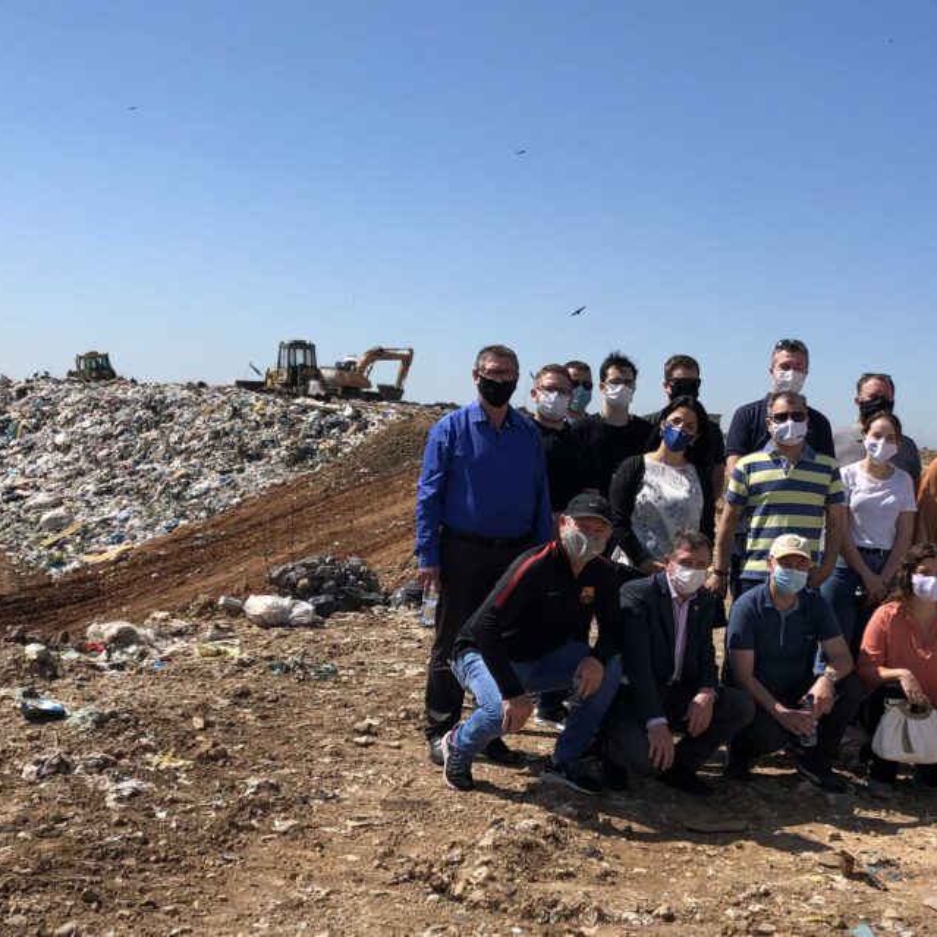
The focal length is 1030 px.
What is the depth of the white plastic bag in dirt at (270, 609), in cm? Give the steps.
Edges: (243, 611), (291, 611)
Real span ≈ 36.4 cm
Span in pixels = 291 - 243 = 48 px
Depth = focal length * real span / span in pixels = 1030 * 36.4 / 48 = 781.1 cm
